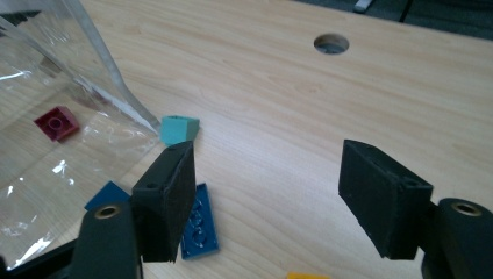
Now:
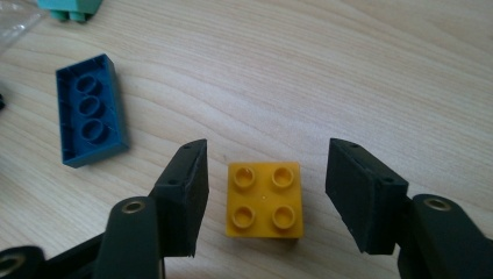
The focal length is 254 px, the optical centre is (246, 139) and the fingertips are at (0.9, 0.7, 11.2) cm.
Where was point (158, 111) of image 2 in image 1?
[236, 223]
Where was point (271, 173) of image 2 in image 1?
out of view
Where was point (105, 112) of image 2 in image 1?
[204, 222]
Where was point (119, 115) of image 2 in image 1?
[213, 226]
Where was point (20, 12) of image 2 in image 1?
[144, 137]
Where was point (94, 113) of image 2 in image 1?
[198, 224]
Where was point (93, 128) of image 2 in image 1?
[198, 234]
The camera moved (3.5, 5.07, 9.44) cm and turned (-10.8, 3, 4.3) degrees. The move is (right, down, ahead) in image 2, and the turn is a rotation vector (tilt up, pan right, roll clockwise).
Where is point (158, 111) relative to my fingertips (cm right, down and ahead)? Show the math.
Match in image 1: (236, 223)
Lens distortion: small
With the camera's turn undone = (236, 223) rotated by (10.8, -3, -4.3) degrees = (228, 174)
Parallax in x = 228 - 158 = 70 px
Pixels from centre = 228 - 246 = -18 px
Depth = (focal length * move right - pixels from centre * move ahead) / parallax = (254 * 3.5 - (-18) * 9.44) / 70 = (889 - (-169.92)) / 70 = 1058.92 / 70 = 15.1 cm
Right of the camera = (x - centre x) * depth / focal length = (158 - 246) * 15.1 / 254 = -5.2 cm
Down from the camera = (y - centre y) * depth / focal length = (111 - 139) * 15.1 / 254 = -1.7 cm
From the fingertips = (right, down, depth) - fingertips = (-5.2, -1.7, 15.1) - (0.9, 0.7, 11.2) = (-6.1, -2.4, 3.9) cm
Between the fingers? no
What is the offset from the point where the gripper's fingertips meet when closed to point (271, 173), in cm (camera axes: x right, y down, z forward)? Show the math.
Match in image 1: out of view, so can't triangulate
Estimated depth ≈ 10.9 cm
Right of the camera = (x - centre x) * depth / focal length = (271 - 246) * 10.9 / 254 = 1.1 cm
Down from the camera = (y - centre y) * depth / focal length = (173 - 139) * 10.9 / 254 = 1.5 cm
From the fingertips = (right, down, depth) - fingertips = (1.1, 1.5, 10.9) - (0.9, 0.7, 11.2) = (0.2, 0.8, -0.3) cm
Between the fingers? yes
